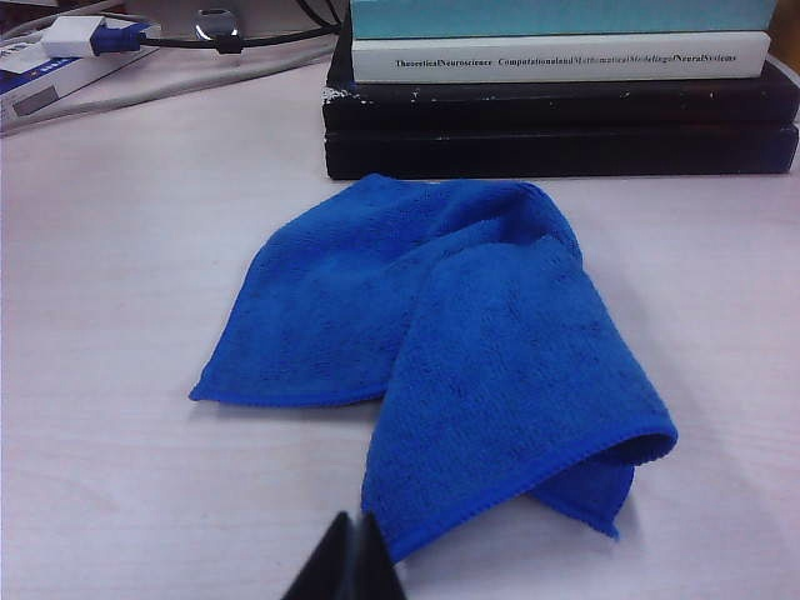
**Say whether the rag is less than 16 centimeters from the pincer tips.**
yes

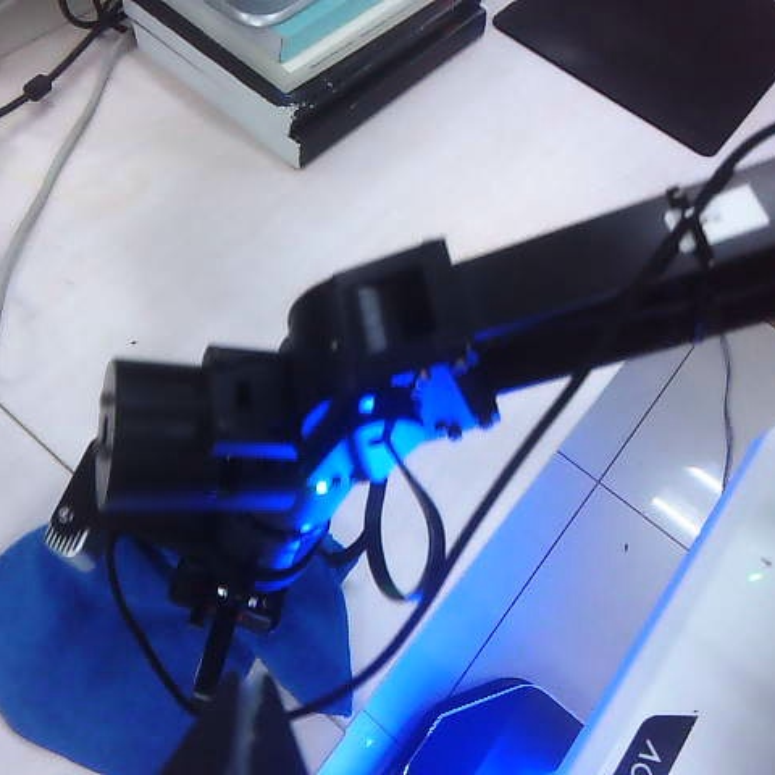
**Say whether the rag located at <65, 662> is less than 28 centimeters from the pincer tips.**
no

